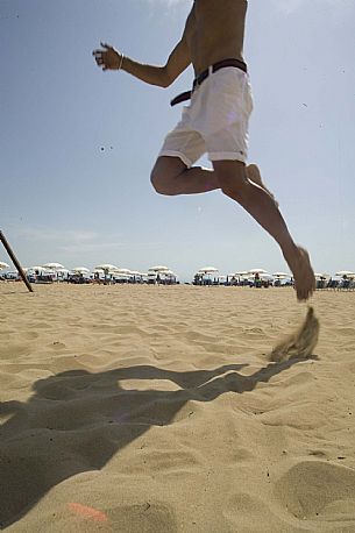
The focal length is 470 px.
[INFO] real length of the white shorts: 0.41 m
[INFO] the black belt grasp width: 0.03 m
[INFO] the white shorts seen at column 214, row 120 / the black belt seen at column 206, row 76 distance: 0.20 m
